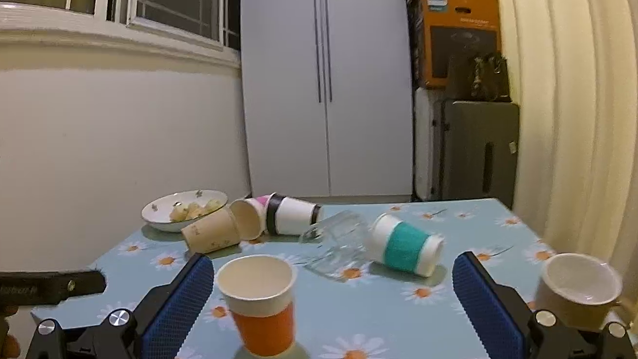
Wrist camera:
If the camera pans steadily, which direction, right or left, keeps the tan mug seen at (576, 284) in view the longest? right
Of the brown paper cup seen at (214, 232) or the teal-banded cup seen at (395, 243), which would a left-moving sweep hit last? the brown paper cup
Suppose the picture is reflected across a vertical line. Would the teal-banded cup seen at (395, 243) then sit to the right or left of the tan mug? right
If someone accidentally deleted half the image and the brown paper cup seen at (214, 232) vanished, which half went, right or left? left
